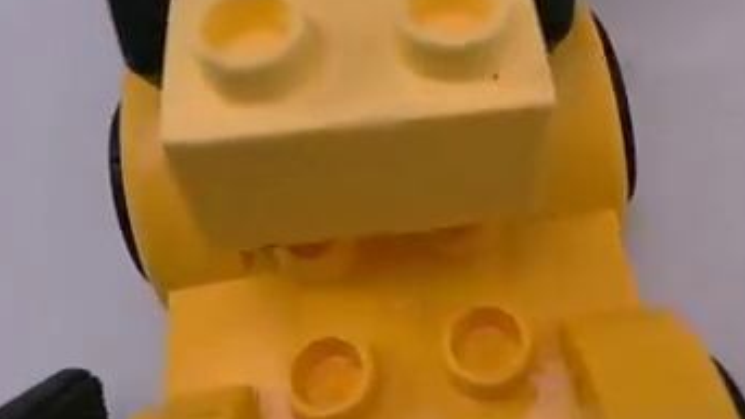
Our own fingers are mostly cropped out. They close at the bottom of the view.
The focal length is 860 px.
The arm brings its fingertips to the pale yellow block at <359, 16> by translating the gripper 1.0 cm to the left, 4.7 cm up and 0.1 cm forward.
